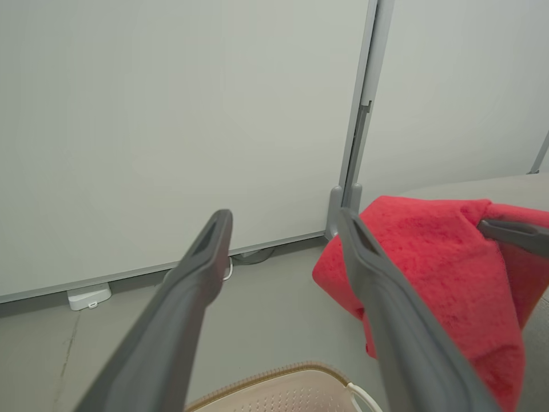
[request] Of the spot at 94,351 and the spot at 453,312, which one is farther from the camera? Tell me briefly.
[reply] The spot at 94,351, I'd say.
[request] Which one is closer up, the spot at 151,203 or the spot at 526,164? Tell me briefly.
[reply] Going with the spot at 151,203.
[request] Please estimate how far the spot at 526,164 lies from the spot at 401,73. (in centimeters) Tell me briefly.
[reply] approx 98.6 cm
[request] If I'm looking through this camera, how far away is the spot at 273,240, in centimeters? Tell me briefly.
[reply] Depth: 88.0 cm.
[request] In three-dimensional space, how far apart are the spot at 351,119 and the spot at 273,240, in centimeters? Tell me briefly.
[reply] About 43.6 cm apart.
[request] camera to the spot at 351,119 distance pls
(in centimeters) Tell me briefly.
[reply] 78.2 cm.
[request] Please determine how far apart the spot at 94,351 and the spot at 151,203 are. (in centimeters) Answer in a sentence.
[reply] They're about 34.5 cm apart.
